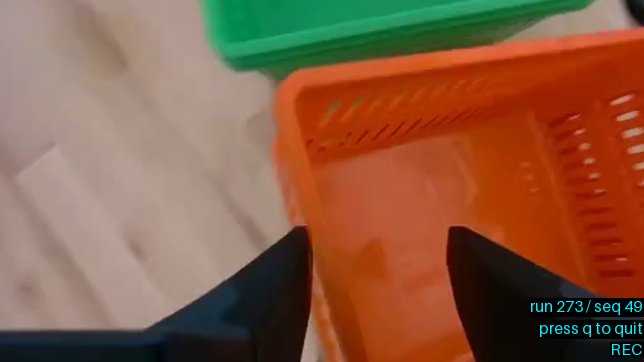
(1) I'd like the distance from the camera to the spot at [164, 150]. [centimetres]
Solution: 36.6 centimetres
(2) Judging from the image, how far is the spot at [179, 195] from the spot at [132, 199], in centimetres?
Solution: 4.0 centimetres
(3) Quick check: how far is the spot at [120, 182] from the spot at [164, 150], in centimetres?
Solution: 4.5 centimetres
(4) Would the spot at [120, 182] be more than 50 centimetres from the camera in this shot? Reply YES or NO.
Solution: NO
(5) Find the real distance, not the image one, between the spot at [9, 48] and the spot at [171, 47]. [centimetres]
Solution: 14.2 centimetres
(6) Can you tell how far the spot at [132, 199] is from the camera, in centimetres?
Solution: 36.3 centimetres
